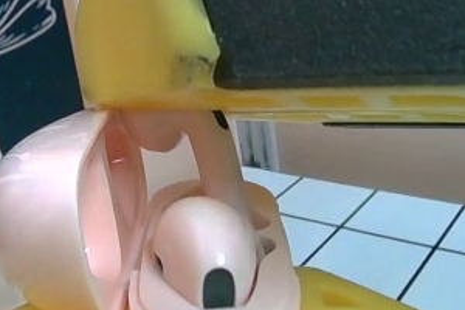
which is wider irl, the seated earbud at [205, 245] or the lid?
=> the lid
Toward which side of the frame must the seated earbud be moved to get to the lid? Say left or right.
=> left
